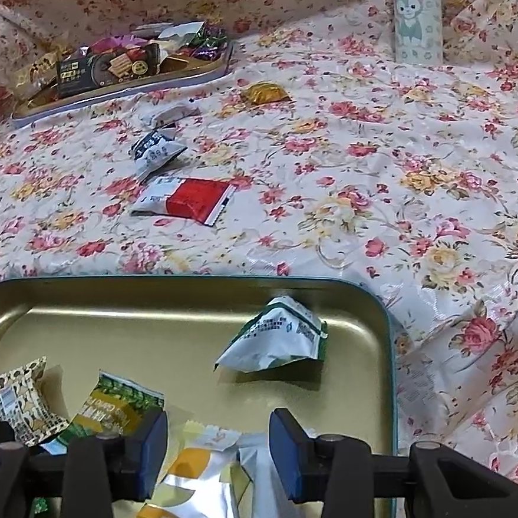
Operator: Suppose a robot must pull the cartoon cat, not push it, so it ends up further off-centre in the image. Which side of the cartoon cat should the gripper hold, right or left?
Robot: right
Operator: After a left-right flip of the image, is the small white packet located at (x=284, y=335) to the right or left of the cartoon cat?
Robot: right
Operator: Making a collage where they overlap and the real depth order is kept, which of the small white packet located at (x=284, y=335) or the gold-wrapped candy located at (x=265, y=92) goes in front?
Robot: the small white packet
